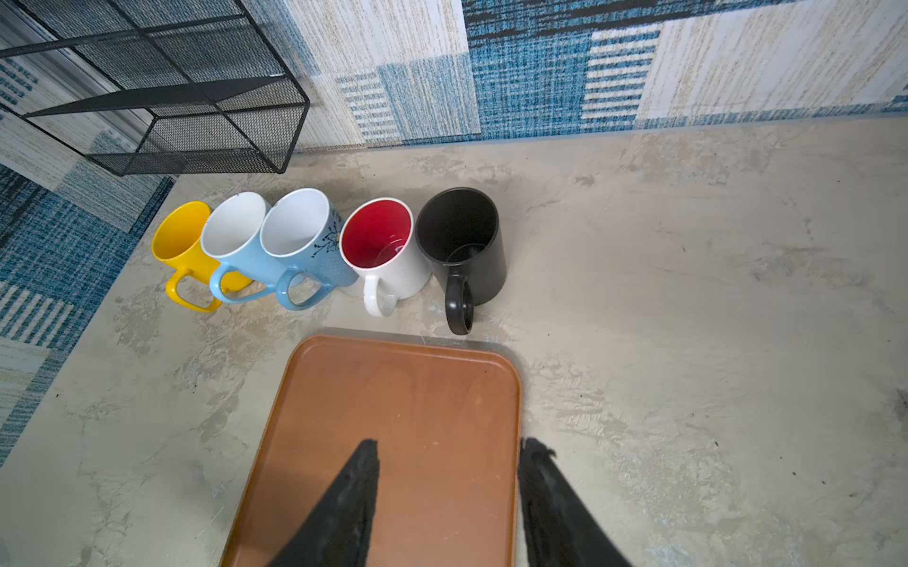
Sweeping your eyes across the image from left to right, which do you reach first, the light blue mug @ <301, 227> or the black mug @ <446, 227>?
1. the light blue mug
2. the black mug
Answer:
1.
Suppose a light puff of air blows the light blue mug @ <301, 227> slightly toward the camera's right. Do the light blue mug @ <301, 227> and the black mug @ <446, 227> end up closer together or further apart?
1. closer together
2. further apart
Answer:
1.
